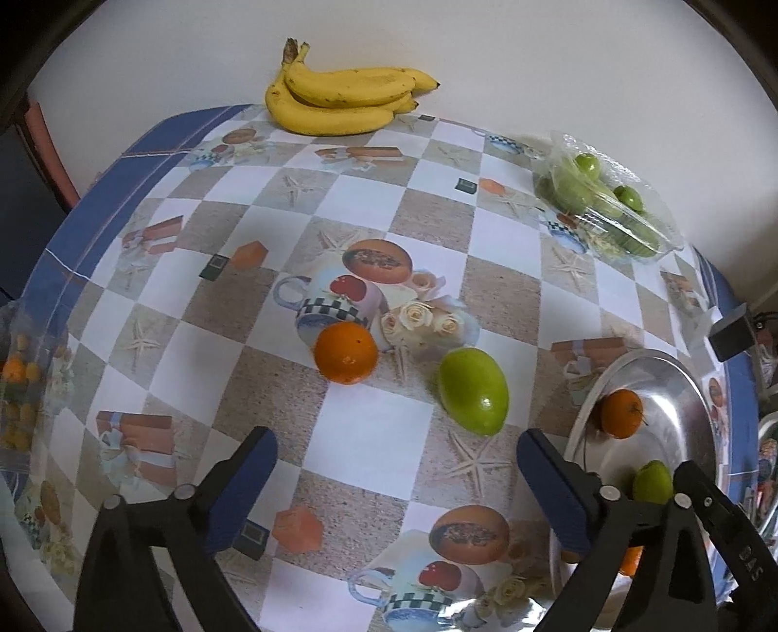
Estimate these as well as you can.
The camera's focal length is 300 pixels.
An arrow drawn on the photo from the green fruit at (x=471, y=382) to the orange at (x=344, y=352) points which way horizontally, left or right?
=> left
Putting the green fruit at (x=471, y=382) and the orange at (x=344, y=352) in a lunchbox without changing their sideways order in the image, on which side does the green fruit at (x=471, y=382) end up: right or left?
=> right
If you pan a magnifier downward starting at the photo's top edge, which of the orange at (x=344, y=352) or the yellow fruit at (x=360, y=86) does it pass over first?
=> the yellow fruit
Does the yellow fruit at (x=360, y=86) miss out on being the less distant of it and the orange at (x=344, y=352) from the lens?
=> yes
